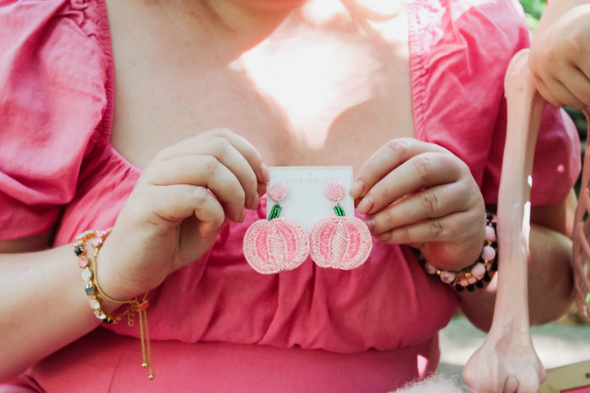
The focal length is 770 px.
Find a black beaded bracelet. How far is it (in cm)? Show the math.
Pixel: (476, 268)
Endpoints: (450, 285), (496, 241)
Size in pixels = sqrt((496 - 450)**2 + (285 - 241)**2) = 64 px
True size ~ 4.8 cm
Depth = focal length * true size / size in pixels = 770 * 4.8 / 64 = 57.8 cm
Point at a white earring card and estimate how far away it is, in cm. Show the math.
Pixel: (310, 191)
Endpoints: (267, 194), (349, 191)
Size in pixels = sqrt((349 - 267)**2 + (194 - 191)**2) = 82 px
True size ~ 5.6 cm
Depth = focal length * true size / size in pixels = 770 * 5.6 / 82 = 52.6 cm
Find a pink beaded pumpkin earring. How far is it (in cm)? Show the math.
Pixel: (275, 239)
Endpoints: (273, 273), (280, 183)
Size in pixels = sqrt((280 - 273)**2 + (273 - 183)**2) = 90 px
True size ~ 6.0 cm
Depth = focal length * true size / size in pixels = 770 * 6.0 / 90 = 51.3 cm
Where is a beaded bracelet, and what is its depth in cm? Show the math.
Pixel: (97, 287)
Endpoints: (77, 237), (152, 377)
Size in pixels = sqrt((152 - 77)**2 + (377 - 237)**2) = 159 px
True size ~ 11.0 cm
Depth = focal length * true size / size in pixels = 770 * 11.0 / 159 = 53.3 cm
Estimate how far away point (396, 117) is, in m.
0.621
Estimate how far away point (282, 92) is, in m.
0.637
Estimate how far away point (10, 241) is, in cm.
56.2
